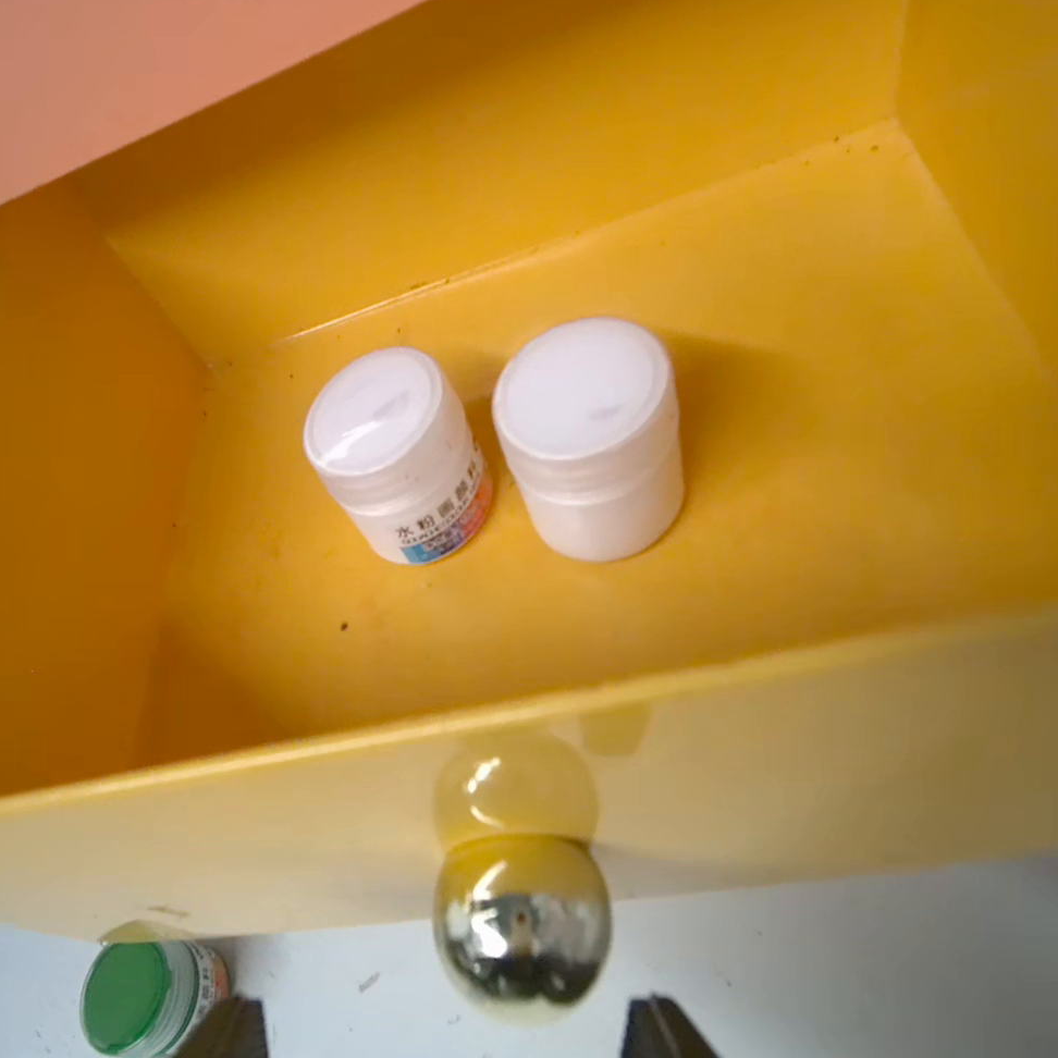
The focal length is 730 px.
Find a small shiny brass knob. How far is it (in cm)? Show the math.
Position in the image: (523, 910)
Edge pixels: (434, 927), (610, 927)
Span in pixels = 610 - 434 = 176 px
Physical span: about 2.1 cm
Depth = focal length * physical span / span in pixels = 730 * 2.1 / 176 = 8.7 cm
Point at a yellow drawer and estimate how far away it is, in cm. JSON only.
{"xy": [1037, 248], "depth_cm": 13.6}
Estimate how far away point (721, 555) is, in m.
0.146
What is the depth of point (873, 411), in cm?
14.8
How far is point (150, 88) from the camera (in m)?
0.132
